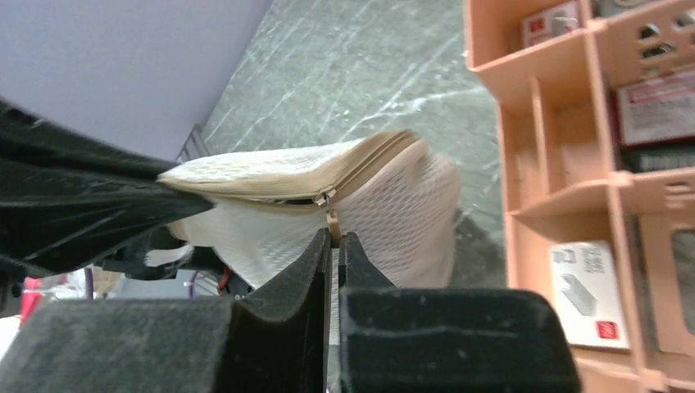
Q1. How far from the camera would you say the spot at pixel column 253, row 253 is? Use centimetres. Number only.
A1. 18.7

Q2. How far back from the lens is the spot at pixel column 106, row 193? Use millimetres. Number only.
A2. 149

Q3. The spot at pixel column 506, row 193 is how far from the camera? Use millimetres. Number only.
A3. 231

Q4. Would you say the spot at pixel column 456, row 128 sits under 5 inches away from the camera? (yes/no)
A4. No.

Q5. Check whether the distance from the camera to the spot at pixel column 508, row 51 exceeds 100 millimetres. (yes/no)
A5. Yes.

